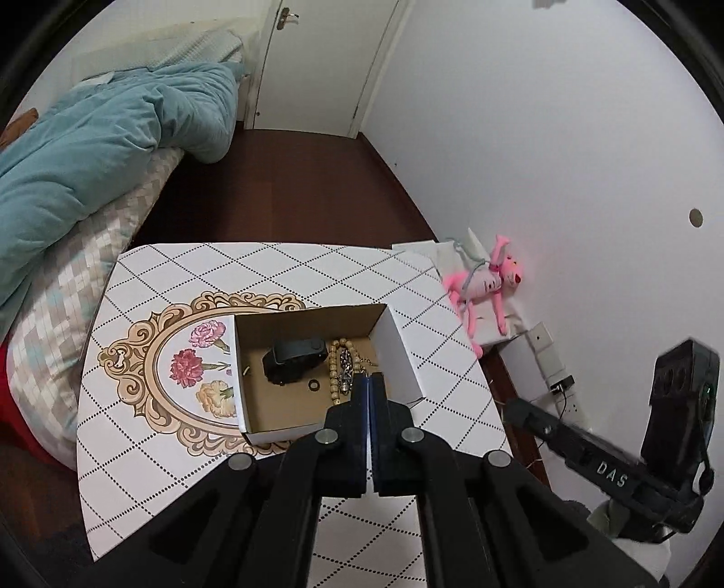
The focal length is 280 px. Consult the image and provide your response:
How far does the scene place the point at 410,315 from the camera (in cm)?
42.8

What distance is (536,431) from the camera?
14.7cm

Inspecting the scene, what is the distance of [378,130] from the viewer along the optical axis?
1749mm

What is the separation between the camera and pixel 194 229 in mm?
985

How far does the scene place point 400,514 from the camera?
0.808 feet

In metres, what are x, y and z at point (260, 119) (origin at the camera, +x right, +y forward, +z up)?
(-0.808, 1.690, 1.464)

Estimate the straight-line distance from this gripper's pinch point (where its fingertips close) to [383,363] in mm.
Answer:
218

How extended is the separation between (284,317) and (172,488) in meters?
0.23

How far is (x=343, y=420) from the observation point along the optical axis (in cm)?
9.9

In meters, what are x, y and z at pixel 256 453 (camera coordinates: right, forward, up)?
(-0.113, 0.247, -0.153)

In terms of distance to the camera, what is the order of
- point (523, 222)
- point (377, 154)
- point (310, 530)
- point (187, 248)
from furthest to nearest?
point (377, 154), point (523, 222), point (187, 248), point (310, 530)

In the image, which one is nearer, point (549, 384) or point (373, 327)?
point (373, 327)

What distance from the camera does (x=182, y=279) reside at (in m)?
0.34

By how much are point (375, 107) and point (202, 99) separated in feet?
4.79

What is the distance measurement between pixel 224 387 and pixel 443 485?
0.28 m

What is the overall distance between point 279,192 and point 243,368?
122.8cm

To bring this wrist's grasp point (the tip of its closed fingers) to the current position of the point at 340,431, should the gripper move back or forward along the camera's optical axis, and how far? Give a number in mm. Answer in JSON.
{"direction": "back", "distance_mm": 39}

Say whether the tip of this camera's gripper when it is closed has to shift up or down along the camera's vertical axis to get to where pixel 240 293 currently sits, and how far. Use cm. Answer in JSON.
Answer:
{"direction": "up", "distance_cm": 5.4}

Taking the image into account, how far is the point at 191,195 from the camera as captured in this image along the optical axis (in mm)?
1103

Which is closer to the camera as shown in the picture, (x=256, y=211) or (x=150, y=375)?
(x=150, y=375)

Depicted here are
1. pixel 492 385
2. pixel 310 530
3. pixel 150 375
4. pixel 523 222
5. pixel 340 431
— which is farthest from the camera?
pixel 492 385

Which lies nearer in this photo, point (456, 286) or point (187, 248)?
point (187, 248)

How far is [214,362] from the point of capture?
29.1 cm

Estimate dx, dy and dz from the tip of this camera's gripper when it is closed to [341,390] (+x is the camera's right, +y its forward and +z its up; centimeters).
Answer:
(-2.6, 18.3, -6.1)

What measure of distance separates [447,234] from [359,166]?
0.93 meters

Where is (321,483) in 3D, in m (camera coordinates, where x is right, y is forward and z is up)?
(-0.013, 0.070, -0.052)

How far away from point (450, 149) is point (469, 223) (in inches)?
15.25
